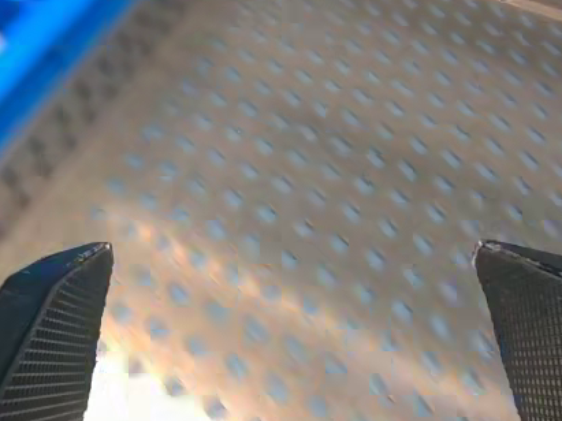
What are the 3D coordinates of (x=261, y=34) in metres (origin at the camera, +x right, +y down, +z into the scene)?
(-0.010, -0.094, 0.288)

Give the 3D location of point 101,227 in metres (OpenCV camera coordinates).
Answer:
(-0.075, 0.007, 0.223)

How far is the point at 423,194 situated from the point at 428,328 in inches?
2.45

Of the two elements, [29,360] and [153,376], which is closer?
[29,360]

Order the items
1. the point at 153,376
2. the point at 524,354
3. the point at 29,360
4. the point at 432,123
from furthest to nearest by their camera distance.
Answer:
the point at 432,123
the point at 153,376
the point at 524,354
the point at 29,360

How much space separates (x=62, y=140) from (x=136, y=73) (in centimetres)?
5.6

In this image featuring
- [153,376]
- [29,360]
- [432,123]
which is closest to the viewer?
[29,360]

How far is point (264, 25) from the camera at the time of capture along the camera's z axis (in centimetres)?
29.2

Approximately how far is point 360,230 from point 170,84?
0.116 m

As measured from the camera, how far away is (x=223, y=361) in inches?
7.94

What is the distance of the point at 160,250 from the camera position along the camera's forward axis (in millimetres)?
222

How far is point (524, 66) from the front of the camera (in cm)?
29.6

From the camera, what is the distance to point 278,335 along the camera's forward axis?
8.23 inches

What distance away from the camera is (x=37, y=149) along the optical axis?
21.1 cm

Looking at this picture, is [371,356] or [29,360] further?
[371,356]

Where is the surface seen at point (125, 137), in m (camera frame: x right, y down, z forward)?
(-0.072, -0.034, 0.243)

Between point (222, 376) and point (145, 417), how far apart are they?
0.030 metres

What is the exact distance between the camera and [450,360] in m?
0.212

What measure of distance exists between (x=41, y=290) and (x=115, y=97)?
193 millimetres

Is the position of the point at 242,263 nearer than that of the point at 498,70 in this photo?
Yes

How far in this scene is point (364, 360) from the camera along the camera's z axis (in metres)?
0.208

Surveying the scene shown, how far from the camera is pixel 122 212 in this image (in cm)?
22.8

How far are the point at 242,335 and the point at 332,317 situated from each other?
0.118 feet
